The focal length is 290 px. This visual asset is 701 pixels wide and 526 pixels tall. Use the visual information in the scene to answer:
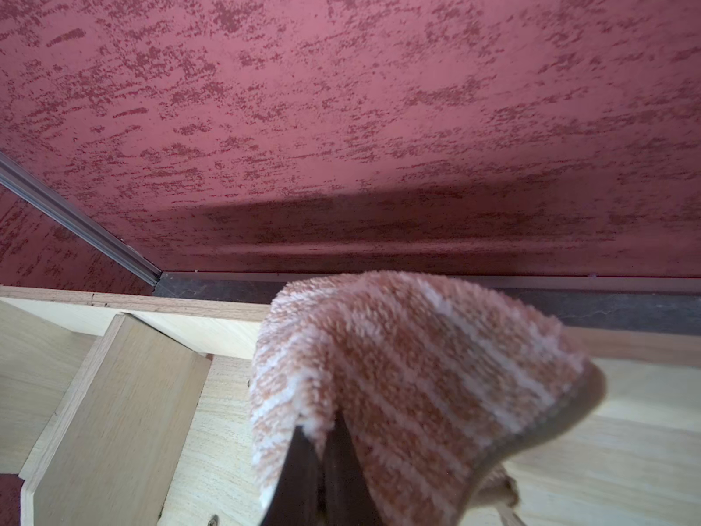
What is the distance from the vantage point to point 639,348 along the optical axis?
12.2cm

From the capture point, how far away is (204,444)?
9.78 inches

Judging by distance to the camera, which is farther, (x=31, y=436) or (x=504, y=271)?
(x=504, y=271)

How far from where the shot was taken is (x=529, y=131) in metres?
0.33

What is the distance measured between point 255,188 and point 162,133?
14.3 cm

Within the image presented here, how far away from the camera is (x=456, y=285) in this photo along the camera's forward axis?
0.360 ft

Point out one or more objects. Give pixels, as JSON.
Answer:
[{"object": "striped tan cloth", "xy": [402, 364]}]

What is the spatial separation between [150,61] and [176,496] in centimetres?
40.1

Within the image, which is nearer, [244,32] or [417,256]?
[244,32]

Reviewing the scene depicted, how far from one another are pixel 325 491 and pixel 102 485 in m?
0.22

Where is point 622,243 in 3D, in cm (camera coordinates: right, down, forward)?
(37.2, -2.5, 45.3)

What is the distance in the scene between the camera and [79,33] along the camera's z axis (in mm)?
279

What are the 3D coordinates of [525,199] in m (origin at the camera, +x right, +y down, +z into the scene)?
(0.222, -0.076, 0.407)

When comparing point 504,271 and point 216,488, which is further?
point 504,271

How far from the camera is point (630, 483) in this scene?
0.19m

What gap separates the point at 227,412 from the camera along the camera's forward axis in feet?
0.85

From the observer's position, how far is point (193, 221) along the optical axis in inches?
21.65

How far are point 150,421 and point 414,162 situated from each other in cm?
36.8
